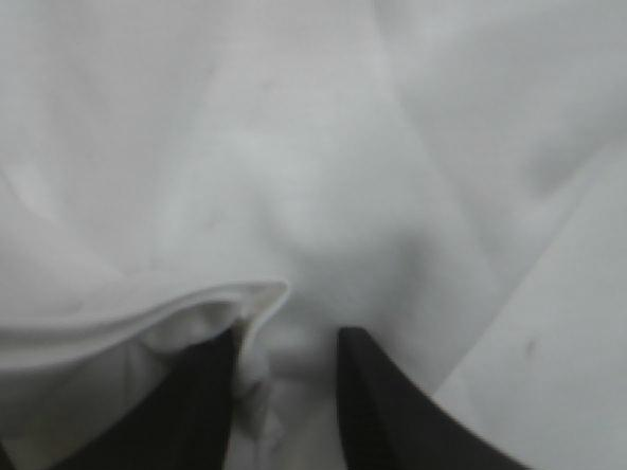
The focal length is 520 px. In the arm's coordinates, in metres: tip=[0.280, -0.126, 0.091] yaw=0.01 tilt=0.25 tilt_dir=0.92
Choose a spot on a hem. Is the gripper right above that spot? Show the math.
Hem: at (257, 291)
Going straight down, the gripper lands at: (282, 345)
Gap right in the picture: about -0.006 m
Gap up in the picture: about 0.014 m
Picture right, in the arm's axes = (cos(yaw), sin(yaw)) = (cos(0.01), sin(0.01)) = (1.000, 0.010)
Picture up, in the arm's axes = (-sin(yaw), cos(yaw)) = (-0.010, 1.000)
Move = gap right * picture right + gap up * picture up = -0.006 * (1.000, 0.010) + 0.014 * (-0.010, 1.000) = (-0.006, 0.014) m
Goal = tip + move = (0.280, -0.126) + (-0.006, 0.014) = (0.274, -0.112) m
Distance to move = sqrt((-0.006)^2 + 0.014^2) = 0.015 m
Lined up (within 0.02 m)? 0.015 < 0.02, so yes
